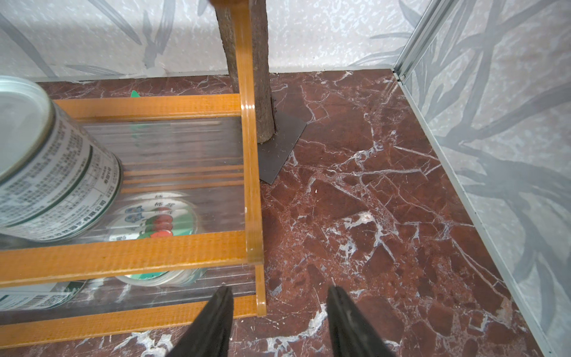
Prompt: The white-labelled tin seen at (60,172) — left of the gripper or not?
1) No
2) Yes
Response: 2

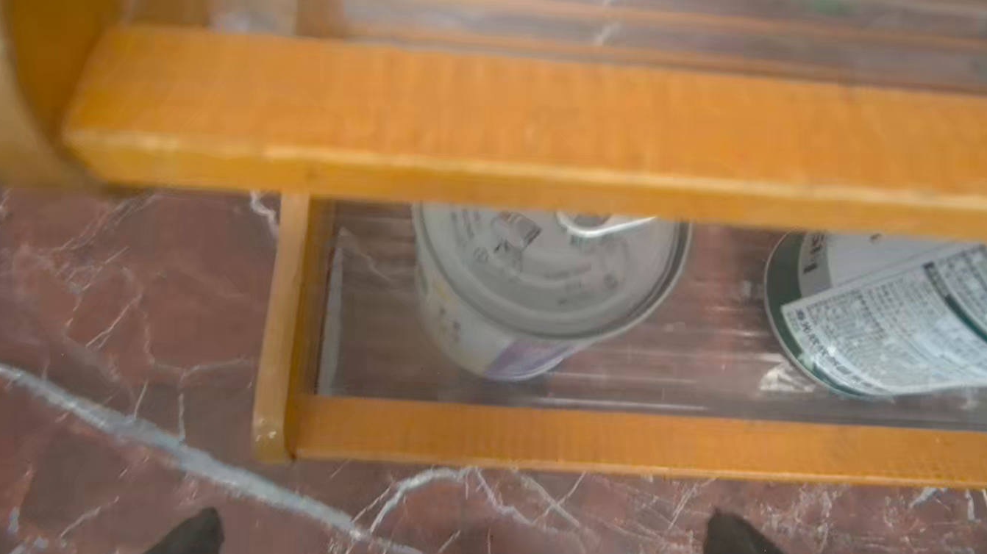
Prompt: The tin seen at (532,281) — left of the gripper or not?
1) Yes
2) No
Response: 2

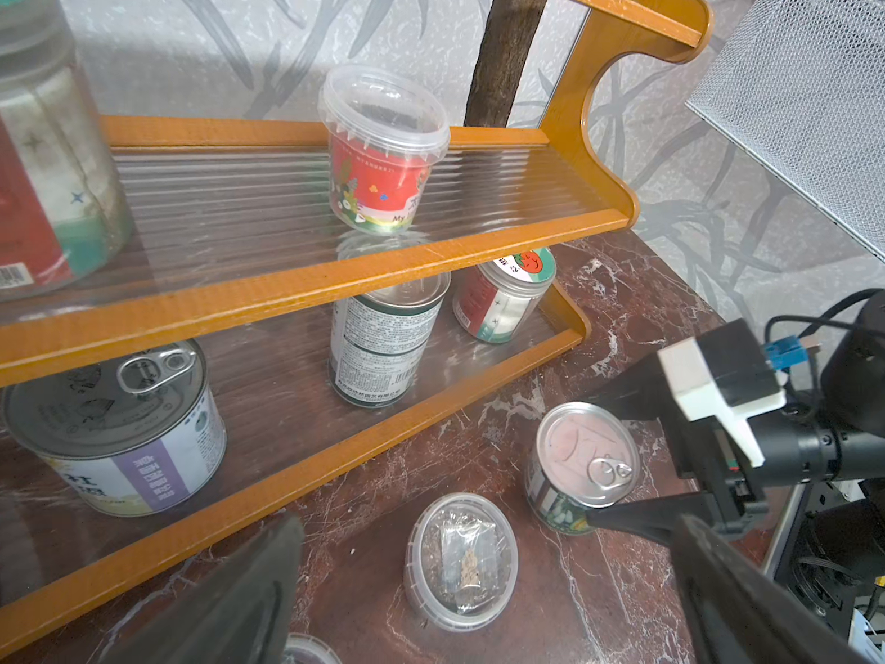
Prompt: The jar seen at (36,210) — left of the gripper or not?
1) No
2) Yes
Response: 2

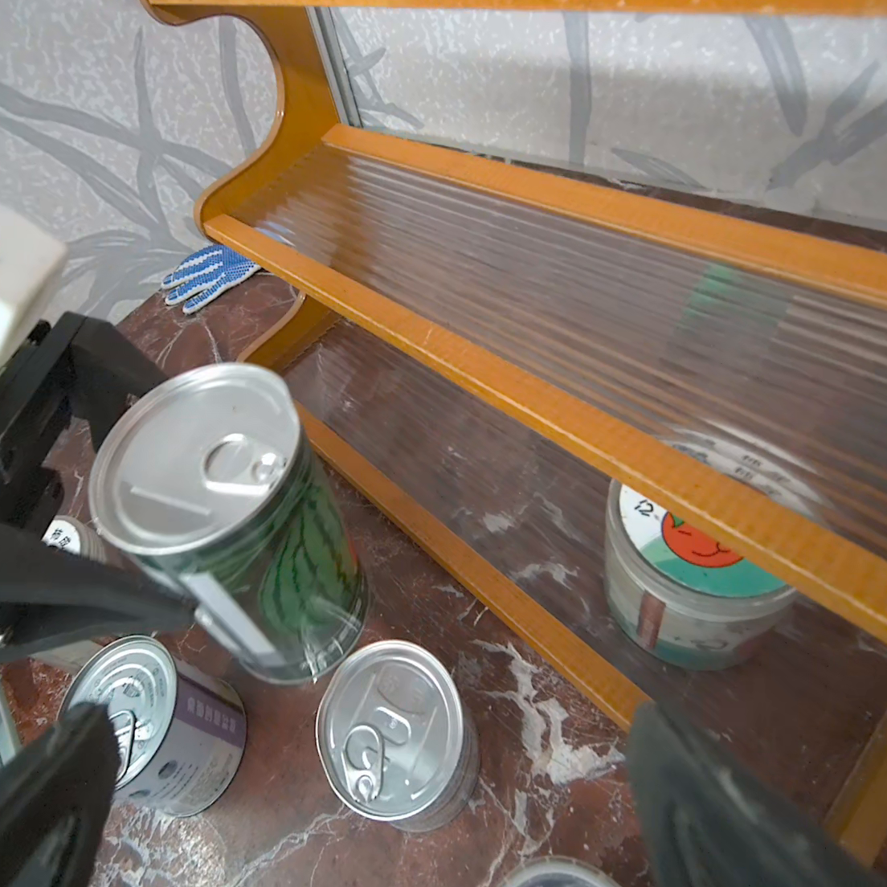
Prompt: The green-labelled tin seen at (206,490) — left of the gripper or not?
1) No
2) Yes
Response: 2

